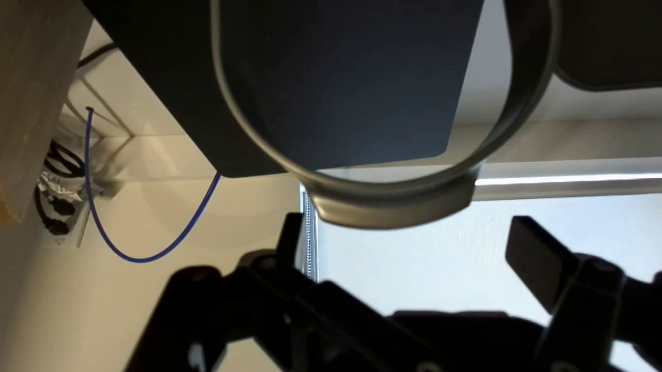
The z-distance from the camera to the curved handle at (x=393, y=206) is 5.4 inches.
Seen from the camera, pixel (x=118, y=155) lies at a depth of 30.4 inches.
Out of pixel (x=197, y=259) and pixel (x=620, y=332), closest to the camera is pixel (x=620, y=332).
